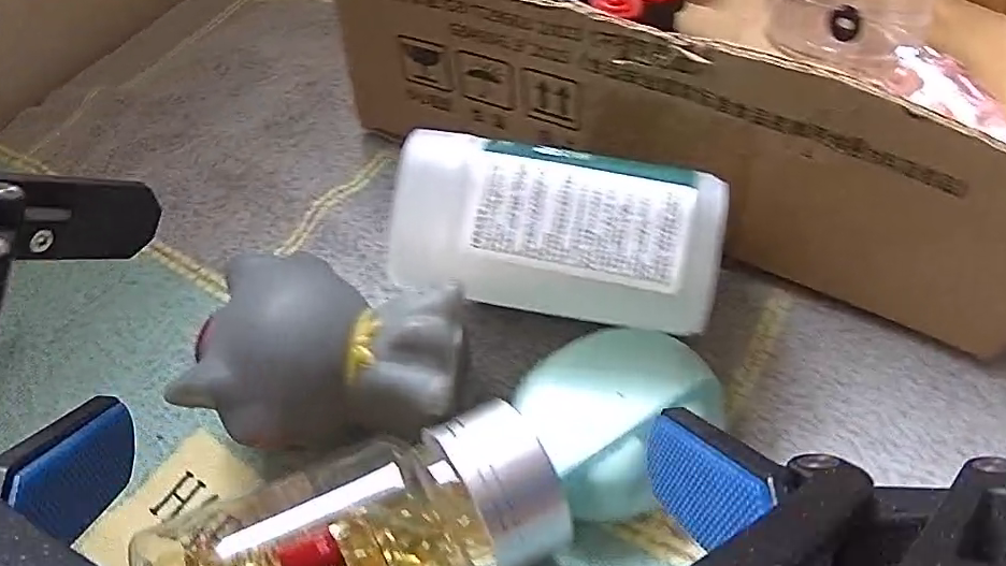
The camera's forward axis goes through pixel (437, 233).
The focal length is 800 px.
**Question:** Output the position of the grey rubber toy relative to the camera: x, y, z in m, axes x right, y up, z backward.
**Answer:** (-0.021, -0.035, -0.194)

